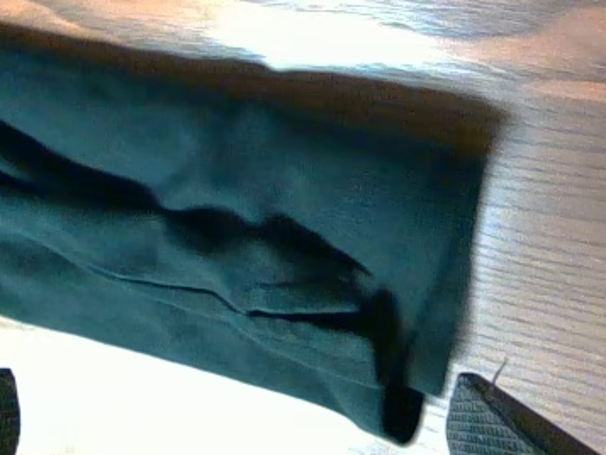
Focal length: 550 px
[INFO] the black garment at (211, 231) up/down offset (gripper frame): down 2 centimeters
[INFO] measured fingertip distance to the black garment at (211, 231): 11 centimeters
